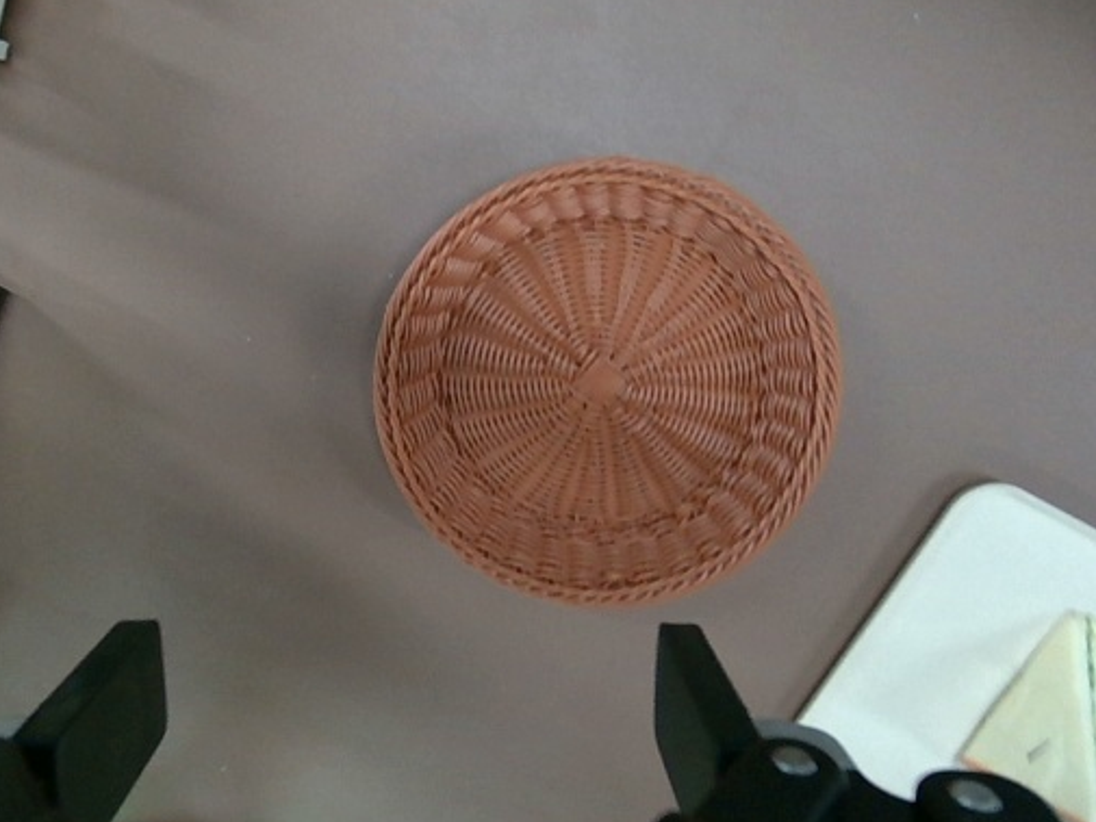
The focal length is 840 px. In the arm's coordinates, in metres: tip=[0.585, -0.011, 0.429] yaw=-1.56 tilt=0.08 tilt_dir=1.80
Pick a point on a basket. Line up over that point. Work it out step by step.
Basket: at (606, 378)
Where the gripper would land: (505, 331)
Gap right in the image ≈ 0.068 m
Gap up in the image ≈ -0.033 m
Image right, in the arm's axes = (cos(yaw), sin(yaw)) = (cos(-1.56), sin(-1.56)) = (0.011, -1.000)
Image up, in the arm's axes = (-sin(yaw), cos(yaw)) = (1.000, 0.011)
Move = gap right × image right + gap up × image up = 0.068 × (0.011, -1.000) + (-0.033) × (1.000, 0.011) = (-0.032, -0.068) m
New position = tip + move = (0.585, -0.011) + (-0.032, -0.068) = (0.553, -0.079) m
Length of the move = √((-0.032)² + (-0.068)²) = 0.075 m
Lined up before moving (within 0.02 m)? 0.075 ≥ 0.02, so no
